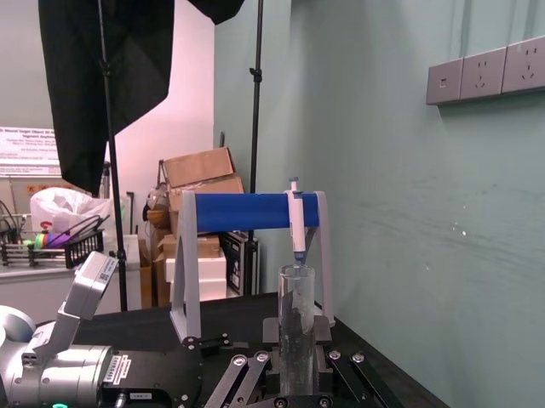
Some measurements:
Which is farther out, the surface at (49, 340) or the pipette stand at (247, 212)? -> The pipette stand at (247, 212)
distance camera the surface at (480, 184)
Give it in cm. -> 72 centimeters
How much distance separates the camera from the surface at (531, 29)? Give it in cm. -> 62 centimeters
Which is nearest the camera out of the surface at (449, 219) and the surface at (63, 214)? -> The surface at (449, 219)
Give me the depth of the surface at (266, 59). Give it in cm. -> 168 centimeters
